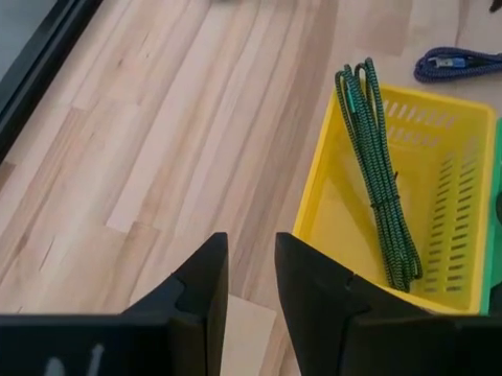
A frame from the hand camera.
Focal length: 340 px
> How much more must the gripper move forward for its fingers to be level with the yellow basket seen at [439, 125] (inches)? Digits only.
6.4
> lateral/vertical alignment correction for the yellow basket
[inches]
right: 6.1 / up: 0.6
